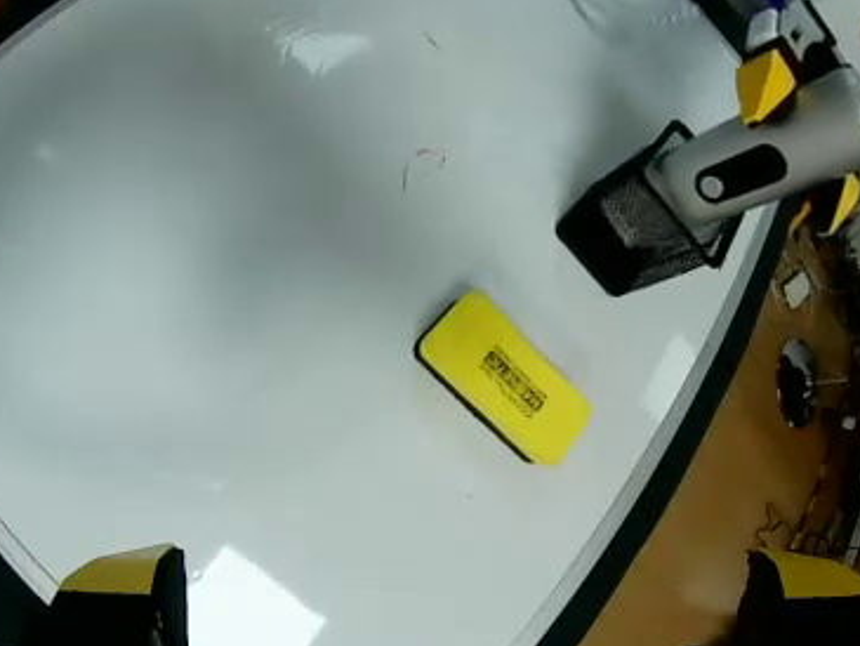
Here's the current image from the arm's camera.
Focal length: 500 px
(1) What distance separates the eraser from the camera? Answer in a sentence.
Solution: From the viewpoint of this photo, the eraser is 28 cm away.
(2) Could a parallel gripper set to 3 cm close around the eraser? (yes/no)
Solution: no
